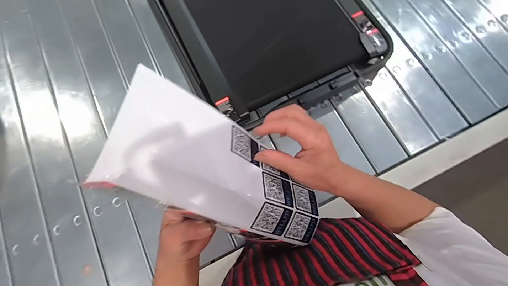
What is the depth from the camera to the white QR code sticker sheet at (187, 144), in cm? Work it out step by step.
Edge pixels: (112, 125), (319, 218)
Physical size parallel to the image plane ≈ 23.9 cm
Size in pixels = √((319 − 112)² + (218 − 125)²) = 227 px
Focal length ≈ 250 px
Depth = focal length × physical size / size in pixels = 250 × 23.9 / 227 = 26.3 cm
